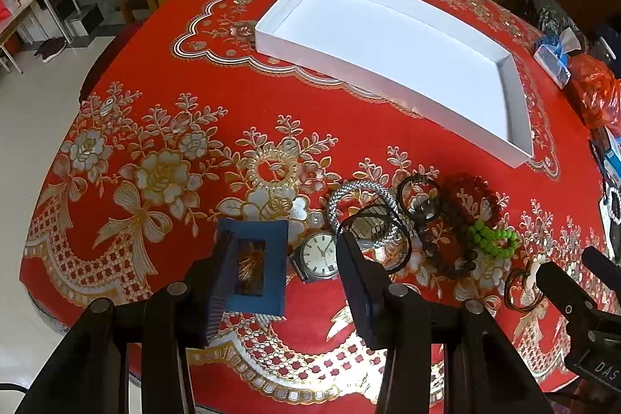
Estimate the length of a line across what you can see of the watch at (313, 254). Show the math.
Actual span ≈ 3.4 cm
Opposite edges: (310, 234), (318, 280)
Span in pixels = √((318 - 310)² + (280 - 234)²) = 47 px
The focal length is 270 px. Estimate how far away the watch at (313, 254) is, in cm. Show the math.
Depth = focal length · actual span / span in pixels = 270 · 3.4 / 47 = 19.5 cm
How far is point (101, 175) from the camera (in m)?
0.210
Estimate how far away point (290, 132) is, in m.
0.233
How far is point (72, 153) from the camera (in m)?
0.218
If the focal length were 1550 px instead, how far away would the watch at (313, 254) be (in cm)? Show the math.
Depth = focal length · actual span / span in pixels = 1550 · 3.4 / 47 = 112.1 cm
